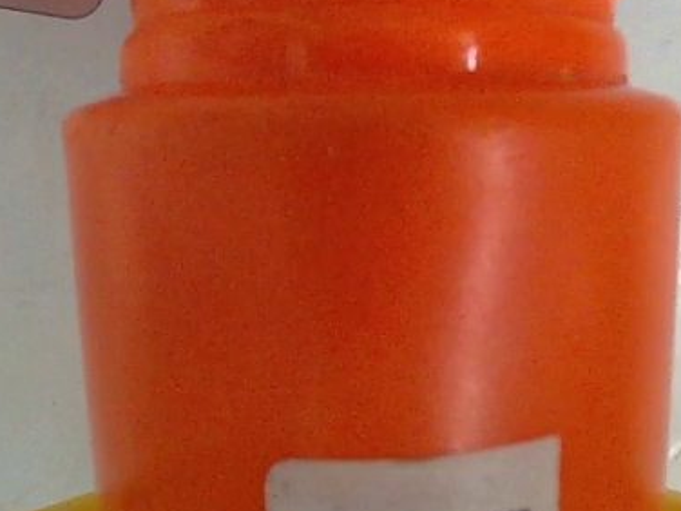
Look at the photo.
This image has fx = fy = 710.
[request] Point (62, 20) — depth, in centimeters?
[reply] 10.6cm.
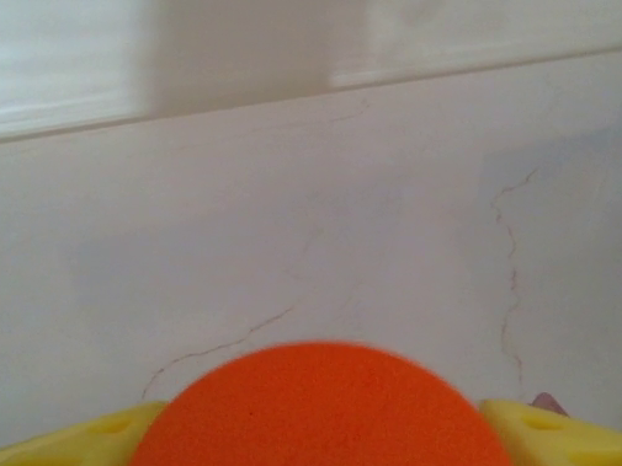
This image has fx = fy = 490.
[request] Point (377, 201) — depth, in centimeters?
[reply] 32.7cm.
